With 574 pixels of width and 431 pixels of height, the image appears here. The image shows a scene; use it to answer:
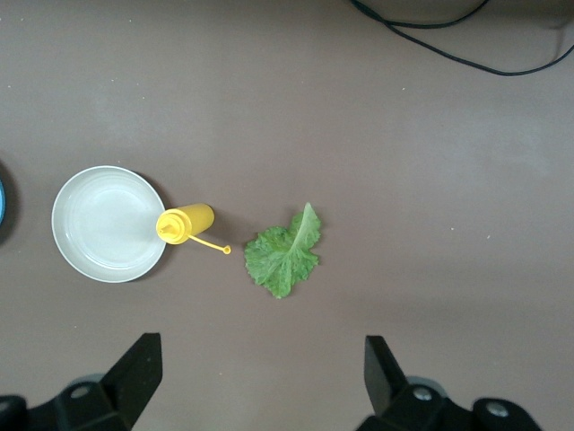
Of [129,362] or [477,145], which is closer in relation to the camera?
[129,362]

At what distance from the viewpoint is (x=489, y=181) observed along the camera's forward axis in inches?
23.04

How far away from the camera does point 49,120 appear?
0.59 metres

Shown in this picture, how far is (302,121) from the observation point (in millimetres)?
579

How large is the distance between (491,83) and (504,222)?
232mm

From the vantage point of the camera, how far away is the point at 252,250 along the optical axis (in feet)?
1.97

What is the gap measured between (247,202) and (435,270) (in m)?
0.35

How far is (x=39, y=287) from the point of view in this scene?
0.62 m

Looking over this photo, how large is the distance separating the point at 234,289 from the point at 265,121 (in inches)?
11.63

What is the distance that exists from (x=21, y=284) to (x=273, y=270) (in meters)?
0.46

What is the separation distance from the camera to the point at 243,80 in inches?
22.55

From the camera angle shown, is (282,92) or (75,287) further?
(75,287)

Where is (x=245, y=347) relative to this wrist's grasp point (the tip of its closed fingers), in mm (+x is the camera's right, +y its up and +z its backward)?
(-69, -177, -463)

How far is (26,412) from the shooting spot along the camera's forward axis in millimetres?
105

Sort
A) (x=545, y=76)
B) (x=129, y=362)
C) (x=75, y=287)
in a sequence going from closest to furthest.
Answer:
(x=129, y=362)
(x=545, y=76)
(x=75, y=287)

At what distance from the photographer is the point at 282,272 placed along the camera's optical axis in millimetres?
597

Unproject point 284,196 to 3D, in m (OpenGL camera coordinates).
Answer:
(-0.007, 0.035, -0.595)

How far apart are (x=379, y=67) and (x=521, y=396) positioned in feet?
2.09

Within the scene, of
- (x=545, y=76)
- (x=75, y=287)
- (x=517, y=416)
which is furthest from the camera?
(x=75, y=287)

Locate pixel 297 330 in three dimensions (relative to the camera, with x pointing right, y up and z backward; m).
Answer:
(0.015, -0.204, -0.622)

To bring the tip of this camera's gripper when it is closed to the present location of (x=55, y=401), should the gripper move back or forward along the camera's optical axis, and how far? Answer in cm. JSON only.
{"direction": "back", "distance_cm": 6.0}

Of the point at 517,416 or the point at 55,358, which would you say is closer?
the point at 517,416

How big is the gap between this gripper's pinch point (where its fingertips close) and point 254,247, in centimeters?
43.7

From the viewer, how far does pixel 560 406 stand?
62.8cm

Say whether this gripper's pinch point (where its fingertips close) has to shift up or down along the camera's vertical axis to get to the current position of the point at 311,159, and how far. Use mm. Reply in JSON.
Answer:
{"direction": "up", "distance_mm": 157}

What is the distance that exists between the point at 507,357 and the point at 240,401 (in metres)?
0.49

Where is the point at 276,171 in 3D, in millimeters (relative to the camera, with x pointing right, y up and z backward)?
(-21, 78, -590)
